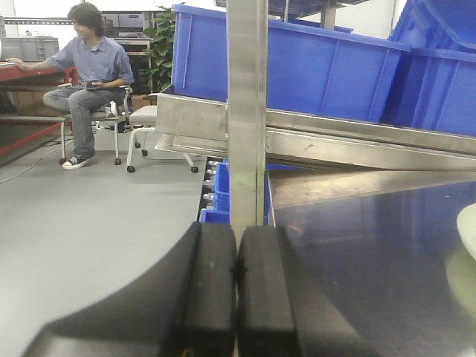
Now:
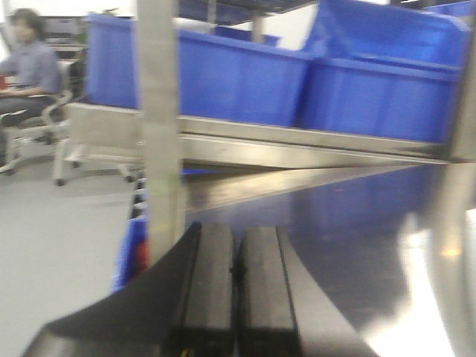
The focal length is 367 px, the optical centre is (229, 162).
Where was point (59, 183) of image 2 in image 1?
[130, 169]
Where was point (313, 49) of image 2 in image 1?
[404, 40]
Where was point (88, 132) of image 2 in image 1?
[175, 122]
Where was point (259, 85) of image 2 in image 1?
[349, 77]
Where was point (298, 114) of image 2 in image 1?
[389, 110]
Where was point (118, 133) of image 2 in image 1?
[203, 124]
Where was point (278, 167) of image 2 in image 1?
[369, 167]
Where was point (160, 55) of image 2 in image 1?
[252, 45]
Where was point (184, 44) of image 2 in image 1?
[272, 35]
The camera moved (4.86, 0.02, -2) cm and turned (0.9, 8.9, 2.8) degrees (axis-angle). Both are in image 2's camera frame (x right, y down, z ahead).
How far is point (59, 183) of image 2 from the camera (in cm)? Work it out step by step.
Match in image 1: (130, 169)
Lens distortion: small
Corrected for the turn = (130, 169) rotated by (-0.9, -8.9, -2.8) degrees = (66, 182)
Parallax in x = 66 - 59 = 7 px, too small to triangulate
Depth ≈ 249.2 cm
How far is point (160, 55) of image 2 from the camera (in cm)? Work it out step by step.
Match in image 1: (252, 45)
Lens distortion: small
Corrected for the turn = (252, 45) rotated by (-0.9, -8.9, -2.8) degrees = (189, 51)
Parallax in x = 189 - 160 = 29 px
Pixels from centre = 189 - 229 = -40 px
Depth = (focal length · move right - pixels from centre · move ahead) / parallax = (367 · 4.86 - (-40) · (-2)) / 29 = (1783.62 - 80) / 29 = 1703.62 / 29 = 58.7 cm
